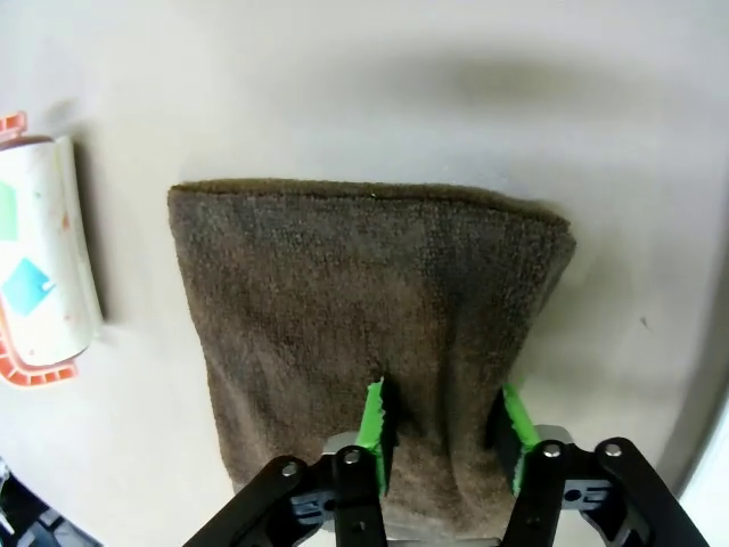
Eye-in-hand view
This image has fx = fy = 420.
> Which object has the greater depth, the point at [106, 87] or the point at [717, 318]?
point at [106, 87]
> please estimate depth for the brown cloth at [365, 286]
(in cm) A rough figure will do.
14
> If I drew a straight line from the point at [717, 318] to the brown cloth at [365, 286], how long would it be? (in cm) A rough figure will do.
13
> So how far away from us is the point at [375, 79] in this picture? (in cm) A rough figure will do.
12
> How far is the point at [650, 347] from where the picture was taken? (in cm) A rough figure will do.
12
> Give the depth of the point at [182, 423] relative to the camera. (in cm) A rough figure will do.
21
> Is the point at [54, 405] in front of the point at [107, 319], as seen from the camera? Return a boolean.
False
